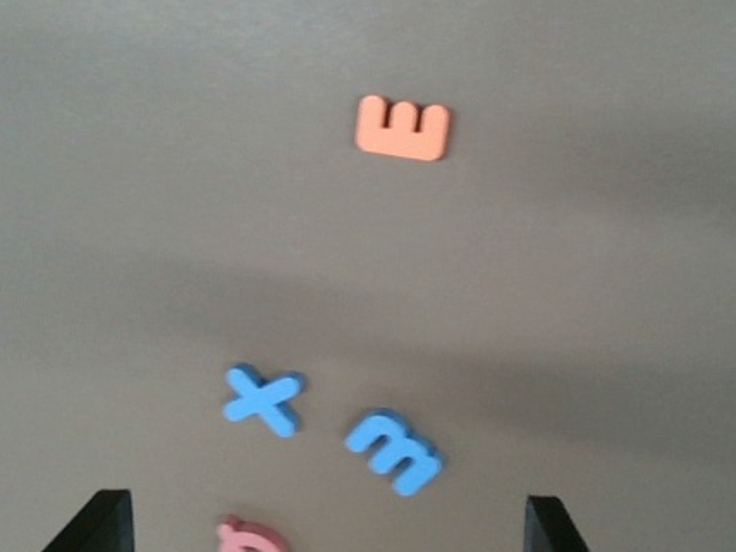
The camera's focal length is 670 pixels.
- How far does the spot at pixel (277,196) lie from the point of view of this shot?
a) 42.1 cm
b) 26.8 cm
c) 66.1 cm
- b) 26.8 cm
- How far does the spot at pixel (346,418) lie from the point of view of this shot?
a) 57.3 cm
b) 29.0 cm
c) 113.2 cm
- b) 29.0 cm
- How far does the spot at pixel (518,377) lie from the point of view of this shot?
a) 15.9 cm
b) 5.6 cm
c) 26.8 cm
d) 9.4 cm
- c) 26.8 cm
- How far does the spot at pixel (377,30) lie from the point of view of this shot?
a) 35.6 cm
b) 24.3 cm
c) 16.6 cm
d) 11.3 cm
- b) 24.3 cm
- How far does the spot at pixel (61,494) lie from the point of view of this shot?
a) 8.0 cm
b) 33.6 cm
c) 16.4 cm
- b) 33.6 cm
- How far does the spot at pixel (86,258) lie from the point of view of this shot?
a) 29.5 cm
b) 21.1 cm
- a) 29.5 cm
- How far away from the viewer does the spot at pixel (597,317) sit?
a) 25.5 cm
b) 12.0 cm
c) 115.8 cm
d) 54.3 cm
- a) 25.5 cm
